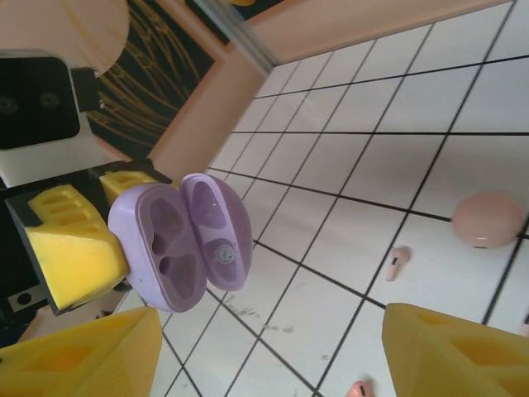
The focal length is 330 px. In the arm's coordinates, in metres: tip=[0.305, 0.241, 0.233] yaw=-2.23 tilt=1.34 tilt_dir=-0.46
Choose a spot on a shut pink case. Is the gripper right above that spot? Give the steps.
Shut pink case: at (488, 219)
Where the gripper would land: below the picture
Error right in the picture ≈ 0.071 m
Error up in the picture ≈ 0.137 m
Picture right, in the arm's axes = (cos(yaw), sin(yaw)) = (cos(-2.23), sin(-2.23)) = (-0.612, -0.790)
Picture up, in the arm's axes = (-sin(yaw), cos(yaw)) = (0.790, -0.612)
Move = error right * picture right + error up * picture up = 0.071 * (-0.612, -0.790) + 0.137 * (0.790, -0.612) = (0.065, -0.140) m
New position = tip + move = (0.305, 0.241) + (0.065, -0.140) = (0.370, 0.101) m
Distance to move = sqrt(0.065^2 + (-0.140)^2) = 0.154 m
Lined up (within 0.02 m)? 0.154 >= 0.02, so no
